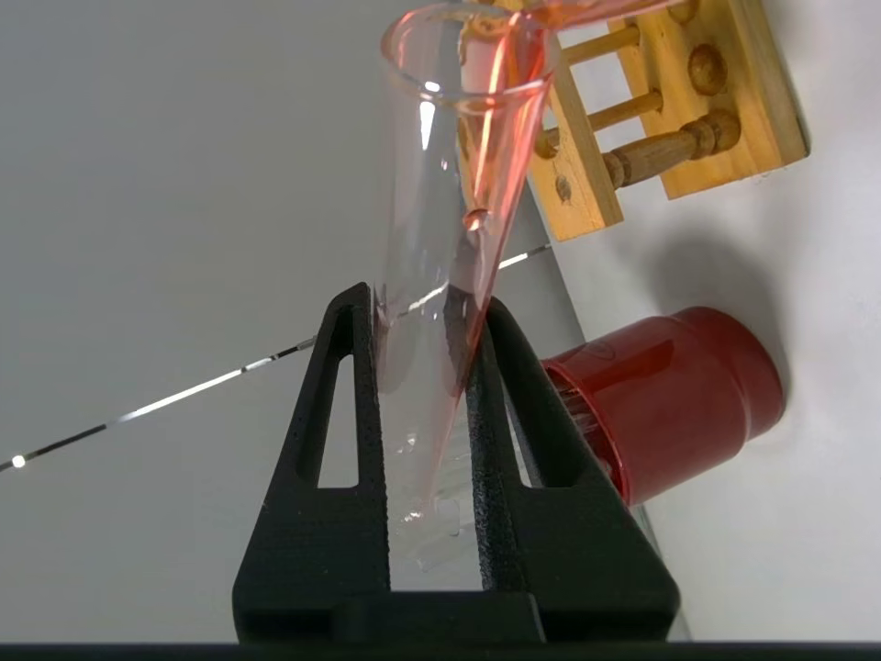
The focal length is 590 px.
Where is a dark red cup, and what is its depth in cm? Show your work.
Position in the image: (671, 391)
Edges: (637, 322), (709, 468)
Size in pixels = sqrt((709 - 637)**2 + (468 - 322)**2) = 163 px
Physical size ~ 7.3 cm
Distance = focal length * physical size / size in pixels = 590 * 7.3 / 163 = 26.4 cm
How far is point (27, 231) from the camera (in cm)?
38.2
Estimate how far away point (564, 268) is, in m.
0.423
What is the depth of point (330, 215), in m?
0.414
